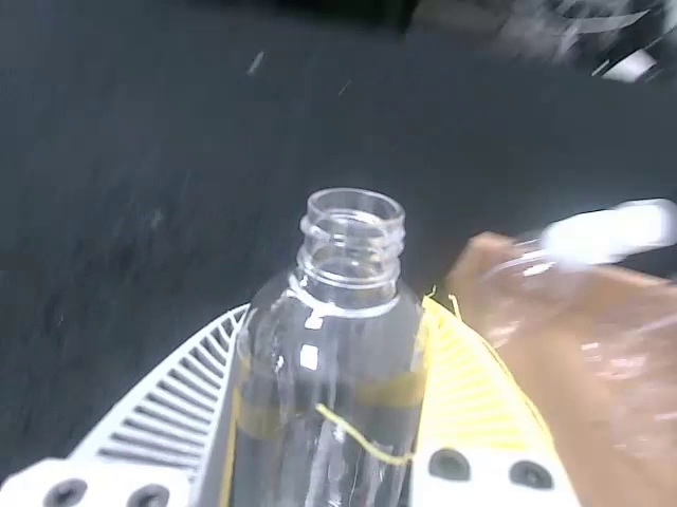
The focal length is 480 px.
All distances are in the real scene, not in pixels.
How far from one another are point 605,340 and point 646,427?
0.172ft

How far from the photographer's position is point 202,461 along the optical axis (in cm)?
8.3

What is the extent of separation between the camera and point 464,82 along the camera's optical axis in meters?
0.40

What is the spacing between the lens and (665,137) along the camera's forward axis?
1.258 ft

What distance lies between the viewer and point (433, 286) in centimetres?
31.4

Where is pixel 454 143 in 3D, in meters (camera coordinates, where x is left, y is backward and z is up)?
(-0.099, -0.370, 0.080)

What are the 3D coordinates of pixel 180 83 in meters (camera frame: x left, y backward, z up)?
(0.116, -0.385, 0.130)

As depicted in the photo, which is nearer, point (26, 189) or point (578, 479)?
point (578, 479)

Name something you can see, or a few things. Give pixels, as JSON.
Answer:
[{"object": "clear bottle", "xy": [349, 275]}]

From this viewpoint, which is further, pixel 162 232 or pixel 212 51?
pixel 212 51

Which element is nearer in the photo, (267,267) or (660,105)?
(267,267)

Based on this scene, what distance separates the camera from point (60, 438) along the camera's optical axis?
0.874 ft

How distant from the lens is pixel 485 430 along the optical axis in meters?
0.09

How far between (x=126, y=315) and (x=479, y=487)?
270 millimetres

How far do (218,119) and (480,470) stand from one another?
0.34 m

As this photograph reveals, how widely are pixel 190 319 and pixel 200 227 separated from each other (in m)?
0.07

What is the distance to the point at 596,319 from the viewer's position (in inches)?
11.66

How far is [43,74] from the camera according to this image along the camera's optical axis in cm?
38.6
